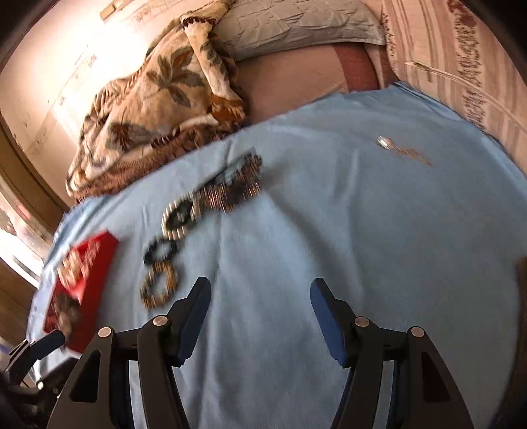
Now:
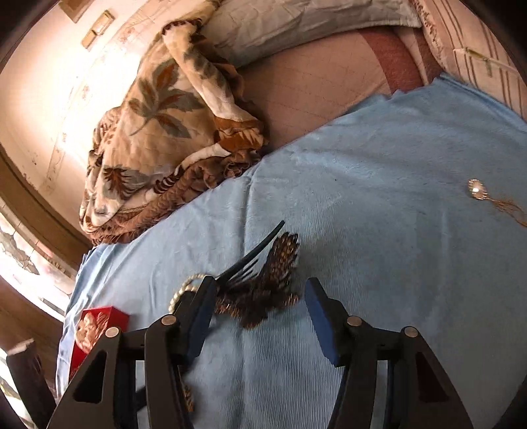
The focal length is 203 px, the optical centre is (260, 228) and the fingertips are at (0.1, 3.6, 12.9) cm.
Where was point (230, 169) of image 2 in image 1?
[216, 134]
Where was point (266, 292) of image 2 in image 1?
[241, 183]
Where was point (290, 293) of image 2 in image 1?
[255, 188]
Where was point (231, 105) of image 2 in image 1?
[227, 87]
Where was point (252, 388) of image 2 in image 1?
[226, 250]
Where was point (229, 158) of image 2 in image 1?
[216, 126]
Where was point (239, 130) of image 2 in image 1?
[228, 106]
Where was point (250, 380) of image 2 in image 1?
[225, 246]
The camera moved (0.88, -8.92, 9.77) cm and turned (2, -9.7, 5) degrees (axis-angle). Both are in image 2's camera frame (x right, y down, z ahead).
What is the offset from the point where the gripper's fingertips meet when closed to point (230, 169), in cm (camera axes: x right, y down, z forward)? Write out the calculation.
Same point in image 1: (216, 134)
Lens distortion: too large to triangulate
Depth by eye ~ 34.5 cm
Right of the camera ~ -5.3 cm
Down from the camera ~ -10.3 cm
From the fingertips = (right, down, depth) - fingertips = (-5.3, -10.3, 34.5) - (0.1, 3.6, 12.9) = (-5.4, -13.9, 21.6) cm
Between the fingers? no
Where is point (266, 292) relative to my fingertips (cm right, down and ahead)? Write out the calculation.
Same point in image 1: (241, 183)
Lens distortion: small
With the camera's turn undone = (241, 183) rotated by (-2, 9.7, -5) degrees = (272, 191)
Disparity in y = 191 - 292 = -101 px
Pixels from centre = 191 - 228 = -37 px
Depth = (focal length * move down - pixels from centre * move ahead) / disparity = (203 * (-8.92) - (-37) * 9.77) / (-101) = (-1810.76 - (-361.49)) / (-101) = -1449.27 / (-101) = 14.3 cm
Right of the camera ~ 0.5 cm
Down from the camera ~ 4.7 cm
From the fingertips = (right, down, depth) - fingertips = (0.5, 4.7, 14.3) - (0.1, 3.6, 12.9) = (0.4, 1.1, 1.4) cm
Between the fingers? maybe
